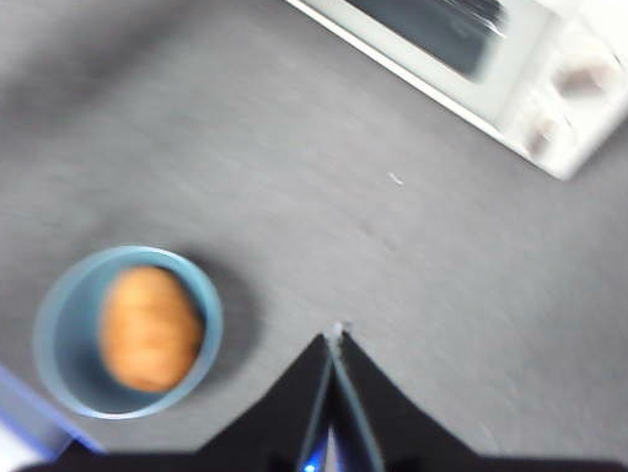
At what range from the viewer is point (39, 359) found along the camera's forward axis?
0.444 m

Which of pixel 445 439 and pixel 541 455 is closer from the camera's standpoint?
pixel 445 439

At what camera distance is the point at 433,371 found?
42.9 centimetres

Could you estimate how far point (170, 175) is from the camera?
1.624 feet

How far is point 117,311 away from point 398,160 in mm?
264

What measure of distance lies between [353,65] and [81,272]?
0.302 m

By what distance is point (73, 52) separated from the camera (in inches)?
21.37

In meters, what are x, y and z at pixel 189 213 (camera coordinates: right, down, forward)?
(-0.107, -0.020, 0.483)

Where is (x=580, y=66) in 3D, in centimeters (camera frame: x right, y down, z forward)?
(16.7, -10.6, 34.3)

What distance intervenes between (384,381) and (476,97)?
0.391 metres

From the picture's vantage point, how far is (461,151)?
0.492 m

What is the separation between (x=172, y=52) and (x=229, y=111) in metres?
0.087

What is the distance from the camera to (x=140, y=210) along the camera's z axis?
484mm

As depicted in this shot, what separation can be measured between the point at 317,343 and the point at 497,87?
357mm

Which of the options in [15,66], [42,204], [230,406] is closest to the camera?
[230,406]

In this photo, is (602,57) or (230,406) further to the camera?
(230,406)

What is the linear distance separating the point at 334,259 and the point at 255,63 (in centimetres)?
21.0

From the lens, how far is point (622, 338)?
1.415ft

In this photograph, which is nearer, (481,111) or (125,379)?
(125,379)

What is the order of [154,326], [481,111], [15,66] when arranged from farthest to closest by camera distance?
[15,66] → [481,111] → [154,326]

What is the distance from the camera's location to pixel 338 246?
467 mm

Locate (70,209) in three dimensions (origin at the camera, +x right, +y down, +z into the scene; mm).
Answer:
(-208, -23, 487)

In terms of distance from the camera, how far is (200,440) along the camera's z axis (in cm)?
42.0
